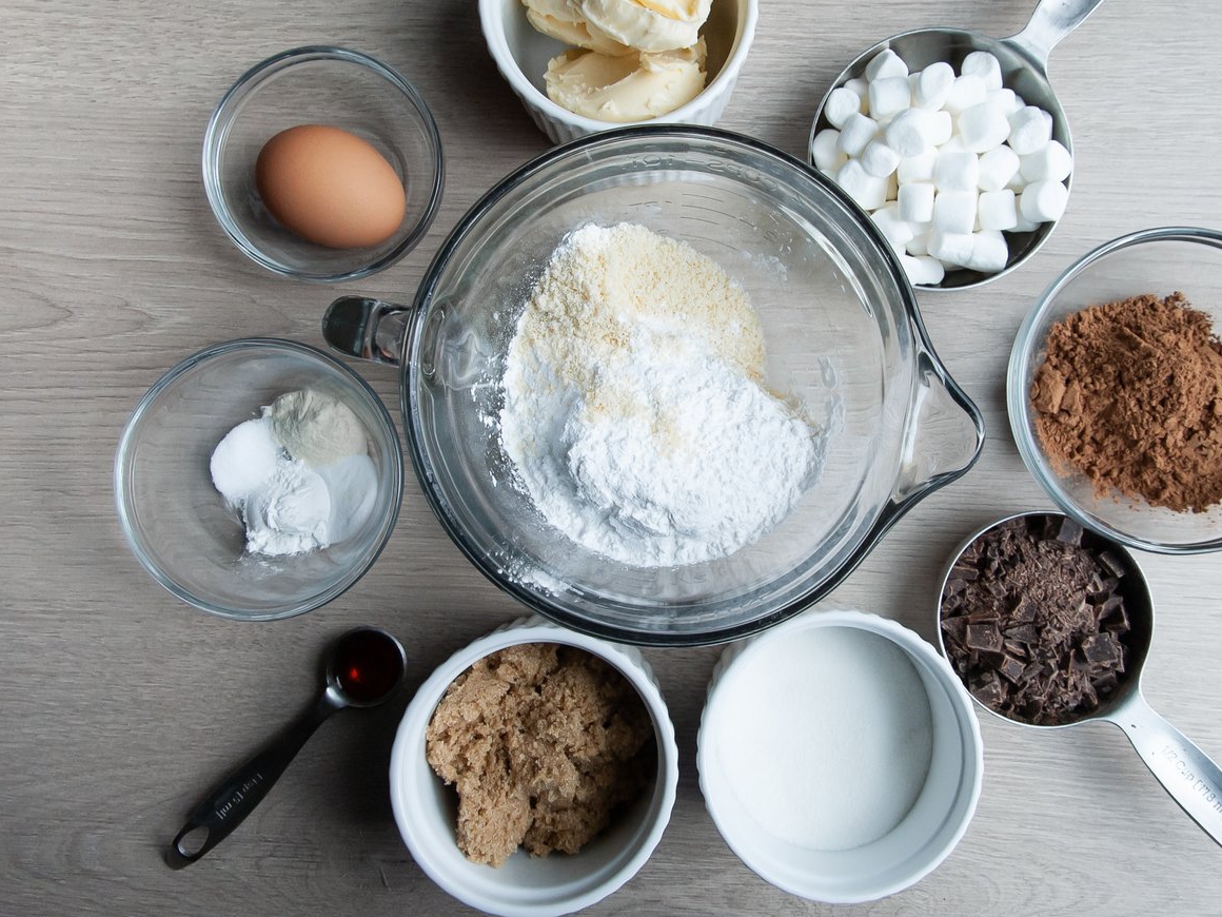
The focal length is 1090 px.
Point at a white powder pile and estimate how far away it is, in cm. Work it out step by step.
Location: (648, 404)
Opposite edges: (569, 236), (721, 555)
Apparent size = √((721 - 569)² + (555 - 236)²) = 353 px
Physical size ≈ 10.9 cm
Depth = focal length × physical size / apparent size = 1090 × 10.9 / 353 = 33.7 cm
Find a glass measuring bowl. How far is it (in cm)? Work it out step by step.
Location: (809, 363)
Opposite edges: (326, 334), (980, 414)
Apparent size = √((980 - 326)² + (414 - 334)²) = 659 px
Physical size ≈ 21.3 cm
Depth = focal length × physical size / apparent size = 1090 × 21.3 / 659 = 35.2 cm
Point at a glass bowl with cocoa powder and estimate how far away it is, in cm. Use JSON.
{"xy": [1177, 390], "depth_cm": 38.3}
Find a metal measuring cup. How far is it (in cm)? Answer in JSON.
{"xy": [1154, 727], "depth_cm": 40.5}
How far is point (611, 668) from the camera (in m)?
0.390
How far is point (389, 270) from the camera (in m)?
0.408
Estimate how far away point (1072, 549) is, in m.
0.404
